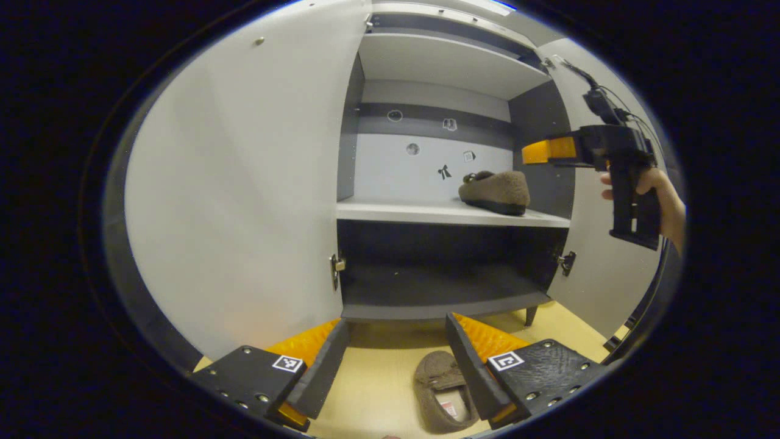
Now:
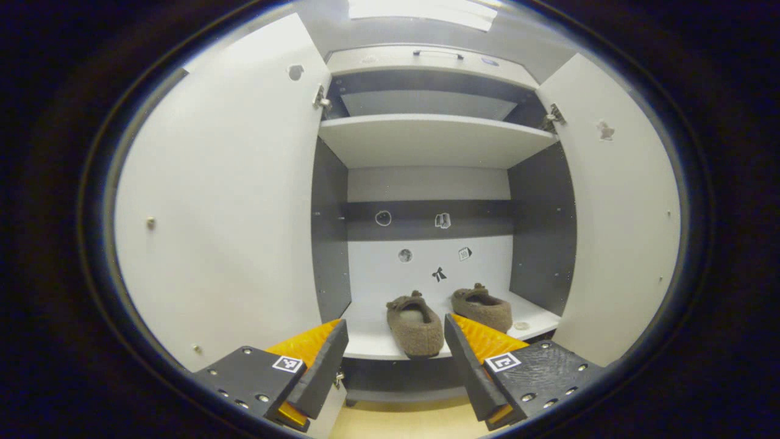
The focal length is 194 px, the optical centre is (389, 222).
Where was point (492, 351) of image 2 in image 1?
on the gripper
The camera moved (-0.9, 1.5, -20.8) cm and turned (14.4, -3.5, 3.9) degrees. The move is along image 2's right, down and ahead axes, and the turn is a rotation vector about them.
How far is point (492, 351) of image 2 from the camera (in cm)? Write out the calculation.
Match in image 1: it moves with the camera, so can't triangulate
Depth ≈ 7.6 cm
